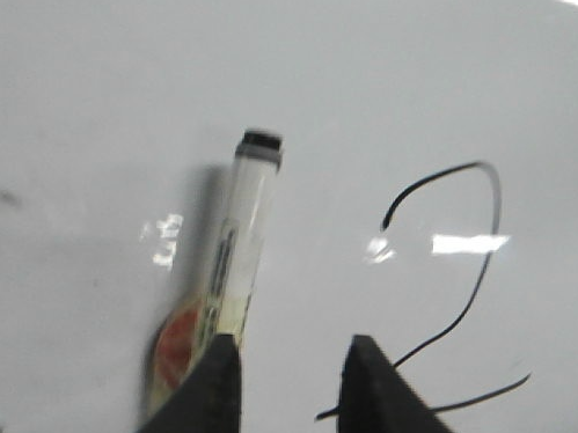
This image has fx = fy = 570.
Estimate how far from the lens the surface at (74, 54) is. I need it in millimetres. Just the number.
183

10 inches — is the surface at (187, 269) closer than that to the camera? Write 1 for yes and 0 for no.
1

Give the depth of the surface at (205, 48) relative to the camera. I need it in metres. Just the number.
0.200

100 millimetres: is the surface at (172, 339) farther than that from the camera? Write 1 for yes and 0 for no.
1

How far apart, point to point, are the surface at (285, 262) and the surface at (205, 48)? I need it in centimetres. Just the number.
8.5

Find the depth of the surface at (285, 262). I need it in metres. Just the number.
0.223

